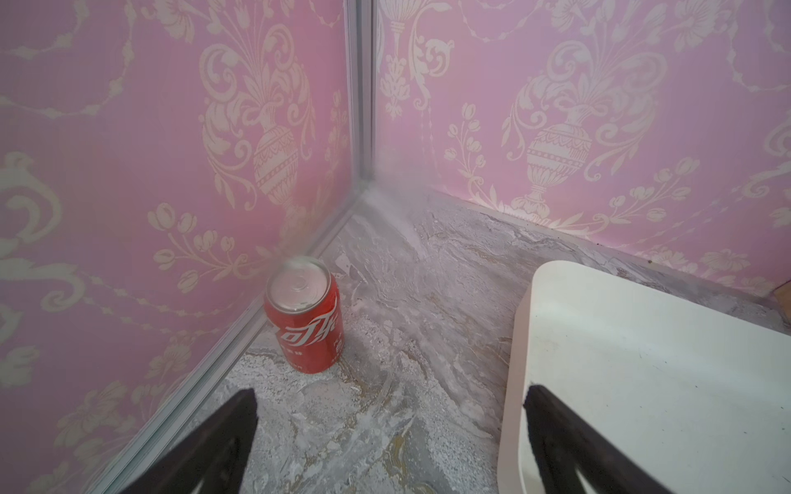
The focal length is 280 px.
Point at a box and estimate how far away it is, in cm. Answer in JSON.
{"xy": [642, 364], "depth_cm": 32.5}
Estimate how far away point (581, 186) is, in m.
0.435
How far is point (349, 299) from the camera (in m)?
0.361
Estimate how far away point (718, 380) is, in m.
0.316
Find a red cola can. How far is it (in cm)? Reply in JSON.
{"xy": [306, 316], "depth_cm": 22.1}
